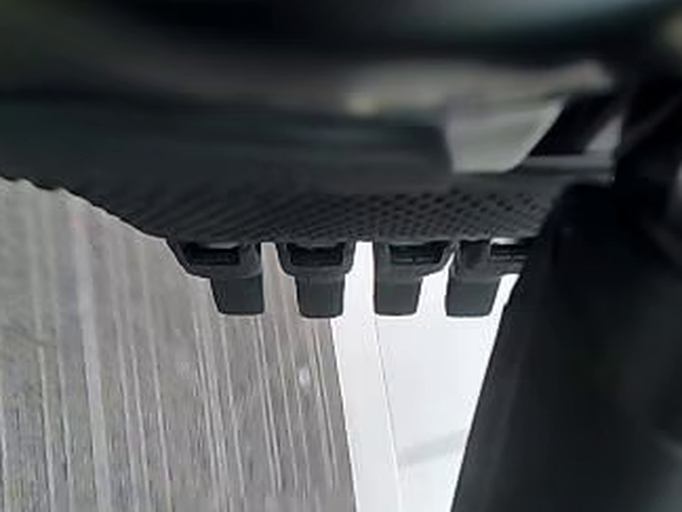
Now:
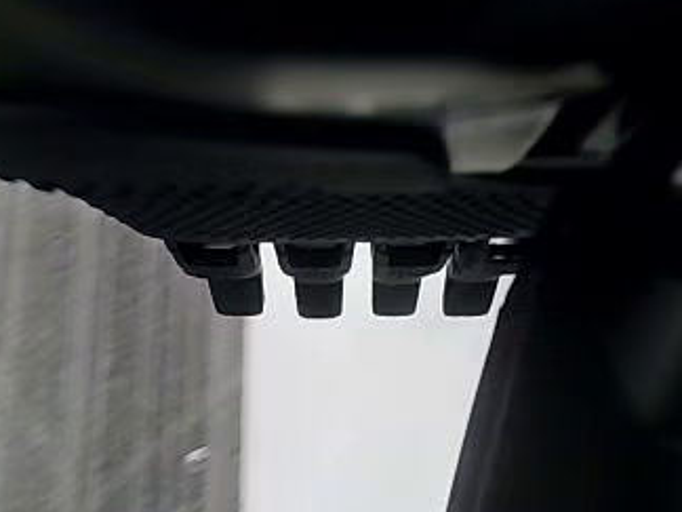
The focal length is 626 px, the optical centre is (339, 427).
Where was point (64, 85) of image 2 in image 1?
on the gripper
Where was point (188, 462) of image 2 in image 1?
[299, 383]
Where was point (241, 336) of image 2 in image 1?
hidden
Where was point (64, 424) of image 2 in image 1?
[202, 358]
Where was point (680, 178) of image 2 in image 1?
on the gripper
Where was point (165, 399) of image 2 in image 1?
[273, 332]
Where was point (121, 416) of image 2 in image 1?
[243, 348]
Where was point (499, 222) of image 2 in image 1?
on the gripper
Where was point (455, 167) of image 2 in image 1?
on the gripper
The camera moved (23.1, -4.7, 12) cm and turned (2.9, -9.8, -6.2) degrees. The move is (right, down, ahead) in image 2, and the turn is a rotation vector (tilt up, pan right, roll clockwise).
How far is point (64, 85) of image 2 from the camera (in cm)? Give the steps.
Match in image 1: it moves with the camera, so can't triangulate
Depth by eye: about 4.7 cm
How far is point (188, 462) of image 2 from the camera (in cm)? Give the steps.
Match in image 1: (299, 383)
Lens distortion: small
Without the rotation = (299, 383) rotated by (-2.9, 9.8, 6.2) degrees = (409, 416)
Disparity in x = 409 - 188 = 221 px
Pixels from centre = 409 - 339 = 70 px
Depth = (focal length * move right - pixels from centre * move ahead) / disparity = (626 * 23.1 - 70 * 12) / 221 = (14460.6 - 840) / 221 = 13620.6 / 221 = 61.6 cm
